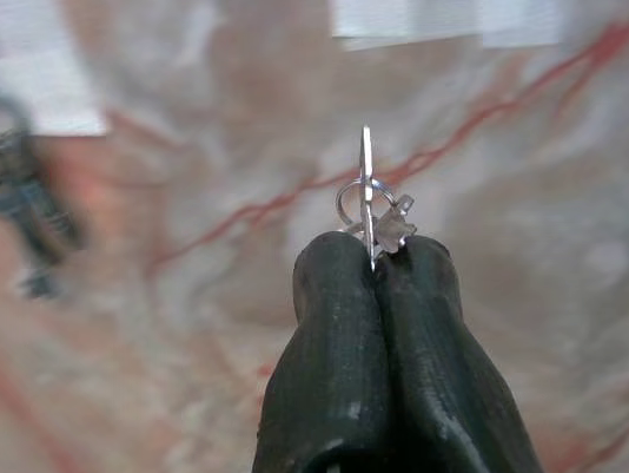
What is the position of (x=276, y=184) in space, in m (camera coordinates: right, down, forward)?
(-0.019, -0.026, 0.241)

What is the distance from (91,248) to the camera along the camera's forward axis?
0.26 metres

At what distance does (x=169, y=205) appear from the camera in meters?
0.25

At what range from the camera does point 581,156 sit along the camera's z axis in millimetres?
227

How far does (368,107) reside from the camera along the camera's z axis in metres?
0.22

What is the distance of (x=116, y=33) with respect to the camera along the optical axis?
21.5cm

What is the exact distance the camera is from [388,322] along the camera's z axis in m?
0.07

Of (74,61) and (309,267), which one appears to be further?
(74,61)

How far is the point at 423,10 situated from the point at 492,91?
4.9cm

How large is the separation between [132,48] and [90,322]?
156 mm

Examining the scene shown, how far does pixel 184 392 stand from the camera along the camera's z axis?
299 mm

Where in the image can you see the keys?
(370, 210)

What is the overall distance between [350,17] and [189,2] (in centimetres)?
7.0

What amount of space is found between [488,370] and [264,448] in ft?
0.10

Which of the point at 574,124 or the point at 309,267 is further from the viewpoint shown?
the point at 574,124

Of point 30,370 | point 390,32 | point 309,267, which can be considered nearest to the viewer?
point 309,267

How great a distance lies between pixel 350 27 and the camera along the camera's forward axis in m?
0.21

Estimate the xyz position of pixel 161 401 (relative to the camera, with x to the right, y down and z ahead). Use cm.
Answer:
(-9.7, 10.6, 30.3)
